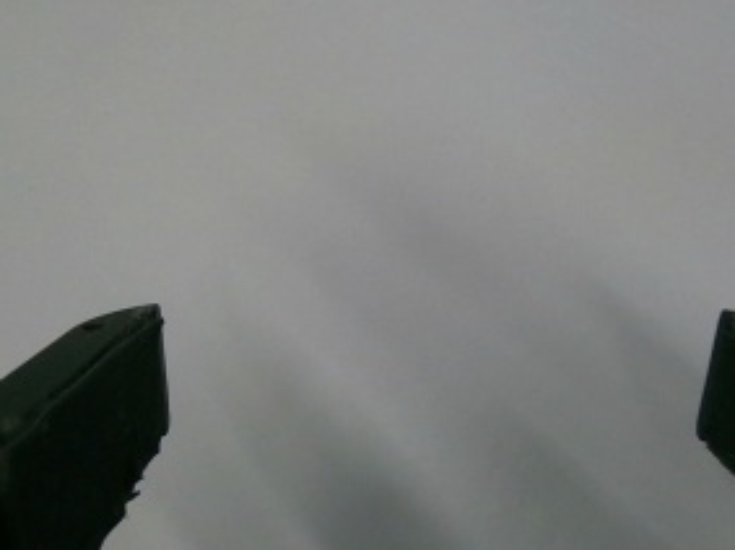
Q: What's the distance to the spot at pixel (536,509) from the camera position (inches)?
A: Close to 5 in.
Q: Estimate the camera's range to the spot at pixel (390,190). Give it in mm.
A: It's roughly 167 mm from the lens.
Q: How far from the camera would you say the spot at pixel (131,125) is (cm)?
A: The depth is 19 cm.
